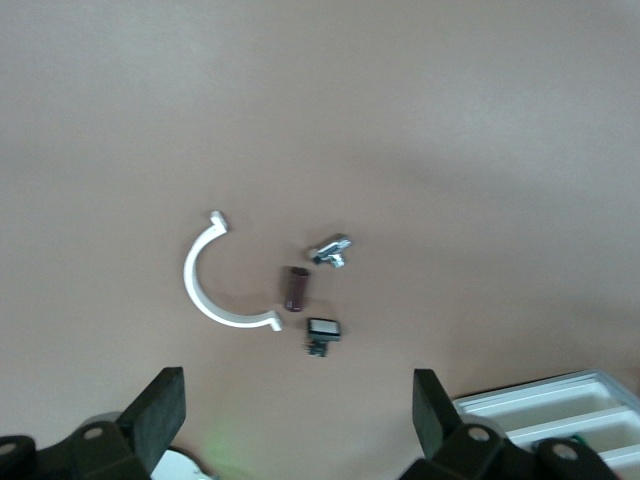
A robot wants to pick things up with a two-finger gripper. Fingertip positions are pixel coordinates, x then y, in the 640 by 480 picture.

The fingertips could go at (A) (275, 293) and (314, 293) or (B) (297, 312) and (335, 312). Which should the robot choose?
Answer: A

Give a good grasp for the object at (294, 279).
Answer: [[281, 285], [311, 289]]

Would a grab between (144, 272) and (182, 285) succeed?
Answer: No

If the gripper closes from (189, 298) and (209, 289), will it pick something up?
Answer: Yes

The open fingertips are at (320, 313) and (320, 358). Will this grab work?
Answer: Yes

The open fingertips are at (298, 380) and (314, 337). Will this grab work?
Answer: No

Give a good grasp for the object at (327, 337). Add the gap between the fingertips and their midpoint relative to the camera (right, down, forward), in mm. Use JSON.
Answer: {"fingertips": [[301, 337], [344, 334]], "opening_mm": 68, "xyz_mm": [0, 145, 614]}

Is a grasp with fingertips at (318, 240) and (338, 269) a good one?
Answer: Yes

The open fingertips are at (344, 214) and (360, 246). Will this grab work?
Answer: No

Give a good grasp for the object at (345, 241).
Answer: [[324, 236], [341, 268]]

